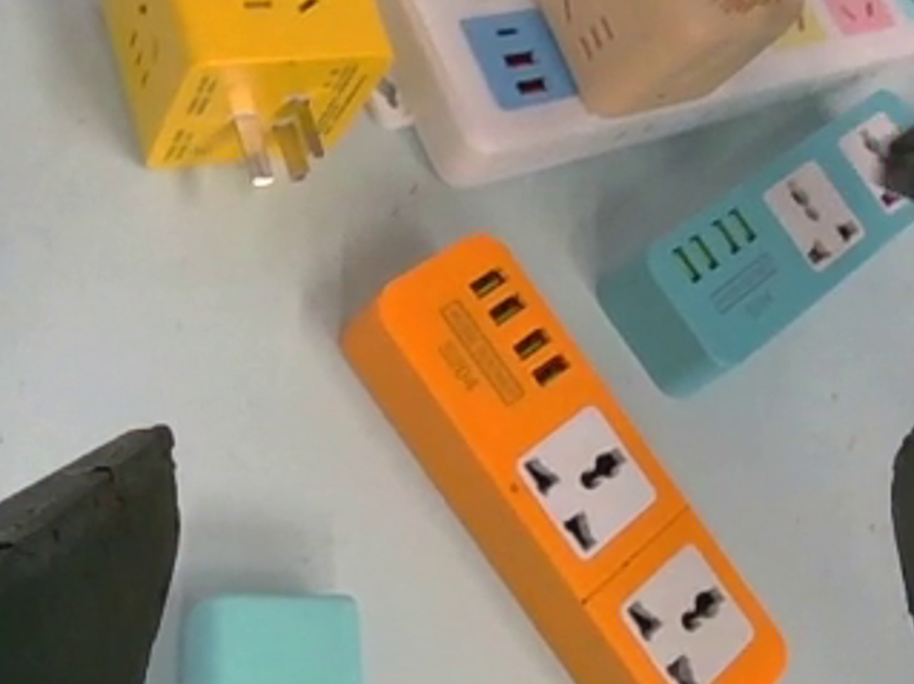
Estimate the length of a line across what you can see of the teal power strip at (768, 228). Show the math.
Physical size ~ 4.7 cm
Edge pixels: (740, 186), (817, 300)
Size in the image = sqrt((817 - 740)**2 + (300 - 186)**2) = 138 px
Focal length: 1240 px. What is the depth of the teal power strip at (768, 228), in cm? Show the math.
Distance = focal length * physical size / size in the image = 1240 * 4.7 / 138 = 42.2 cm
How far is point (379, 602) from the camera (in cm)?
34.1
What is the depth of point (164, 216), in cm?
35.3
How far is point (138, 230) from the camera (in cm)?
34.7
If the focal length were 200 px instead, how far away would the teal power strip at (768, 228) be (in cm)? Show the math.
Distance = focal length * physical size / size in the image = 200 * 4.7 / 138 = 6.8 cm
